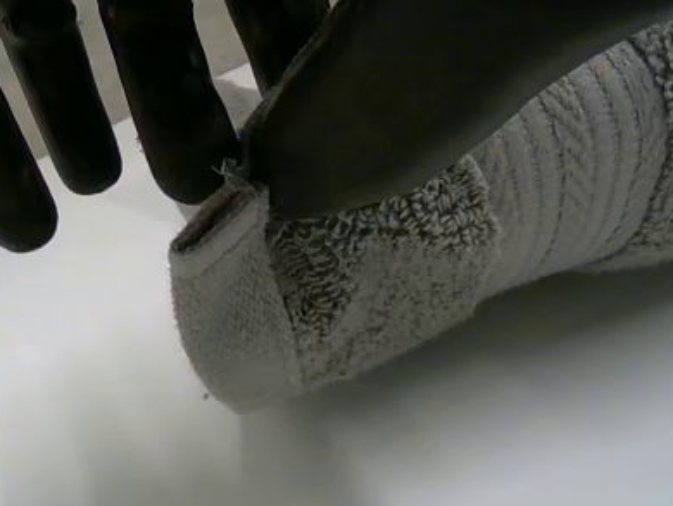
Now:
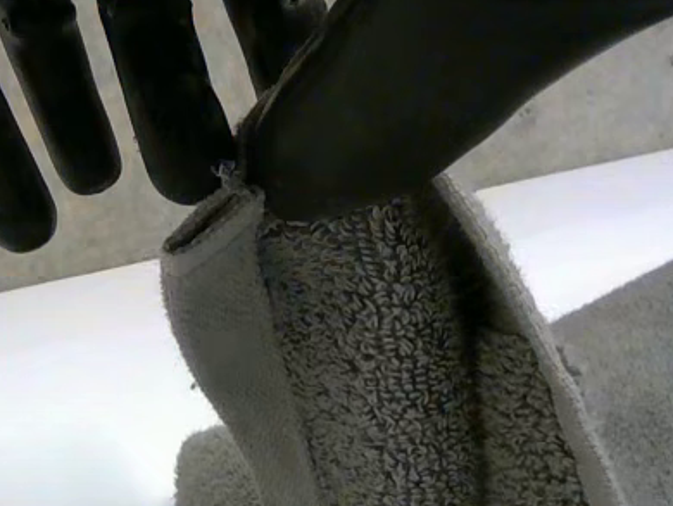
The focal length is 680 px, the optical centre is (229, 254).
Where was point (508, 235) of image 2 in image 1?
hidden
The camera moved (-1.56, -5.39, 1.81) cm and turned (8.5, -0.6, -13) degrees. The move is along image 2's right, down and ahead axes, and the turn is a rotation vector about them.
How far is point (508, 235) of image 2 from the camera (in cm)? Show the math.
Same point in image 1: hidden, so can't triangulate
Depth ≈ 58.6 cm
